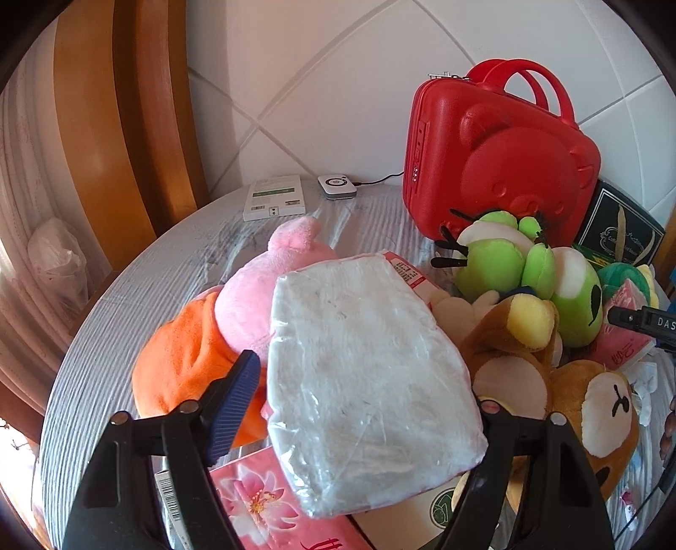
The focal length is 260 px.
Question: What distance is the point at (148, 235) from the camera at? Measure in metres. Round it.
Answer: 0.50m

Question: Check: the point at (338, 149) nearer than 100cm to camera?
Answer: Yes

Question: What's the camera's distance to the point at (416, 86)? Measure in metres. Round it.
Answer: 0.36m

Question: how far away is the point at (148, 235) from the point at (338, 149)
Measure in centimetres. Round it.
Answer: 48cm

